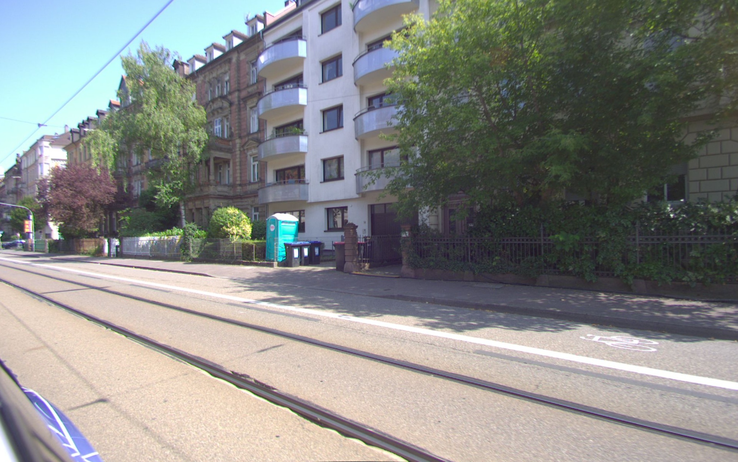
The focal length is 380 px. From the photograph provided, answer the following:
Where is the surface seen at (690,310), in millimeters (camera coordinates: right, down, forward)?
(5630, 1349, 6605)

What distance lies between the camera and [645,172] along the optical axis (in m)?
8.66

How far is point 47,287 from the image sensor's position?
12099mm

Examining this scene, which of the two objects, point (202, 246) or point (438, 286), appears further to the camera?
point (202, 246)

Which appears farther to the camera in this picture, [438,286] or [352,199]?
[352,199]

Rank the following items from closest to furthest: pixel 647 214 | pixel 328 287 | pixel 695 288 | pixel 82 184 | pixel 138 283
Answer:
pixel 695 288, pixel 647 214, pixel 328 287, pixel 138 283, pixel 82 184

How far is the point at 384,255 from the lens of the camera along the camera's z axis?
15.8 metres

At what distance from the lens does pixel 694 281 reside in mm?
7750

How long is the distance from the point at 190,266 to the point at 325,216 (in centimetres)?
794

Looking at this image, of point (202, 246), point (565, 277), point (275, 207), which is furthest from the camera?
point (275, 207)

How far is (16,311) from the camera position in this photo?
799 centimetres

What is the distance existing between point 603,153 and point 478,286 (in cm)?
410

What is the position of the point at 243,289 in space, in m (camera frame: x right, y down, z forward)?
(-3.42, 1.65, 10.90)

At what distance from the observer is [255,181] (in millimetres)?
30725

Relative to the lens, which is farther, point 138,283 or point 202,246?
point 202,246

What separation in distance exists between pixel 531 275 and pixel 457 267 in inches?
82.0

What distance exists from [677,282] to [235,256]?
17138 mm

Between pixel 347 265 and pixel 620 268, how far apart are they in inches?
323

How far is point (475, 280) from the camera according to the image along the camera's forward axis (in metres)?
10.7

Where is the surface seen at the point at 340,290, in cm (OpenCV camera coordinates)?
(-62, 163, 1062)

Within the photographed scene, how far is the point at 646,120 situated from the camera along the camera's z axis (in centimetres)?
780

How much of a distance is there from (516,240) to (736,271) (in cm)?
422

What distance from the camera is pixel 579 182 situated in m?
9.00
